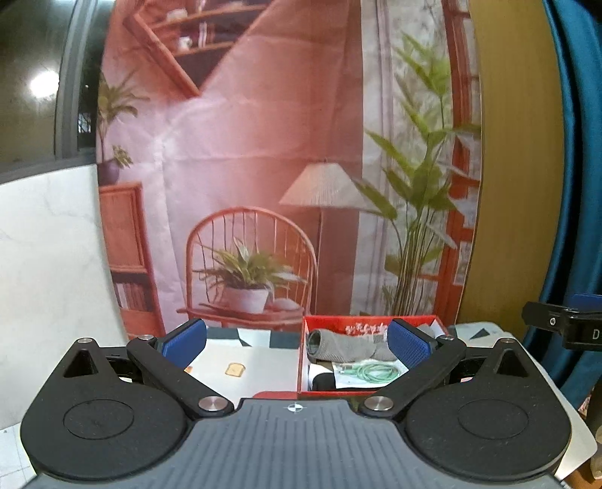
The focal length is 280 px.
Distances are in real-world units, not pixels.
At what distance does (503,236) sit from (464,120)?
1.247 feet

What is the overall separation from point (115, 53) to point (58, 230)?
722 mm

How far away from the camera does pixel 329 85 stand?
25.59 inches

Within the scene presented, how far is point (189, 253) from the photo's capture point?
0.828 m

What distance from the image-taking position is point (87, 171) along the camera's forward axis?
3.058 ft

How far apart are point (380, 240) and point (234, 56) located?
26.38 inches

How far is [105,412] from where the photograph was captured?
0.047m

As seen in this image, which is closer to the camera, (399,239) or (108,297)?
(399,239)

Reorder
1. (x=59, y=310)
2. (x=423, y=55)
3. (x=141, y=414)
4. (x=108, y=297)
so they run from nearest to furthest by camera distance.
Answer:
(x=141, y=414)
(x=423, y=55)
(x=59, y=310)
(x=108, y=297)

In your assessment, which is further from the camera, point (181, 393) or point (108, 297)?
point (108, 297)

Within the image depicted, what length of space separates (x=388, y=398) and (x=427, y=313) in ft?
2.909

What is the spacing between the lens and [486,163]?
66.7 cm

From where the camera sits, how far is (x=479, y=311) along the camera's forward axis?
0.812 m

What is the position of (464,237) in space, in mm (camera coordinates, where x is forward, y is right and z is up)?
(750, 519, 49)

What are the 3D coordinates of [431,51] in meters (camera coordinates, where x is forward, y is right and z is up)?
(0.587, 0.397, 0.584)

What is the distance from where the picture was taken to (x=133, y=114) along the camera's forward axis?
688 mm

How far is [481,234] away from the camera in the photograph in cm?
73.8

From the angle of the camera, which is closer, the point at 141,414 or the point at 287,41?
the point at 141,414

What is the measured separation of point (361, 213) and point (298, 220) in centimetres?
17.6

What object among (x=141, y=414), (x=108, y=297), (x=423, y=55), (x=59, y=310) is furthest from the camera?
(x=108, y=297)

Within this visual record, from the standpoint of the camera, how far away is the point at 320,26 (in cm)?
59.1

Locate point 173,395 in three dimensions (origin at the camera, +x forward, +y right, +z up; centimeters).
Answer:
(6.3, -3.2, -3.8)

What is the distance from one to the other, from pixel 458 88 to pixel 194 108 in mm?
765
